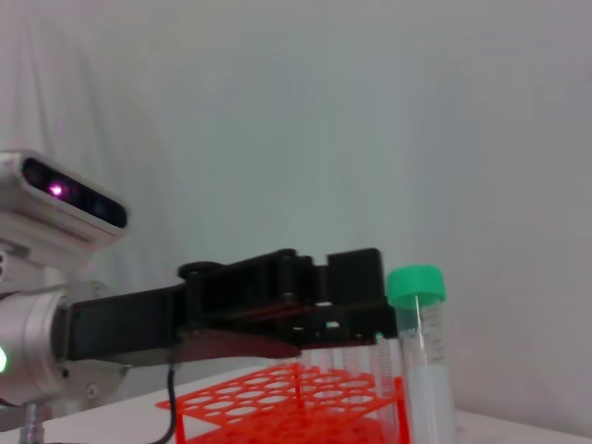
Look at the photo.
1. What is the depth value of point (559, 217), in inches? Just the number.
20.5
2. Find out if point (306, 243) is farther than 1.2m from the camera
No.
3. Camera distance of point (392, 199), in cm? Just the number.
67.2
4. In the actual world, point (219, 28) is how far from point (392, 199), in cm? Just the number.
46.4
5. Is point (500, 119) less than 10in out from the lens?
No.
